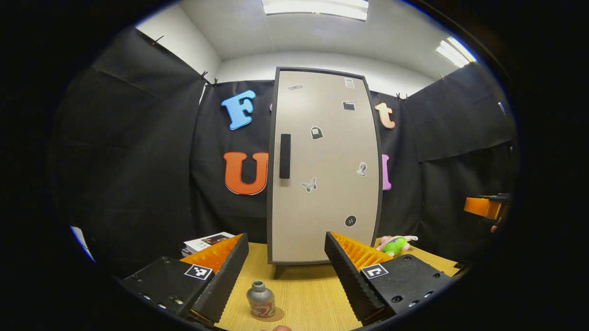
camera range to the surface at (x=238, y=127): 96.3 cm
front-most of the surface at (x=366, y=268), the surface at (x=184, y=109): the surface at (x=366, y=268)
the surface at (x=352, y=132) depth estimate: 48.6 cm
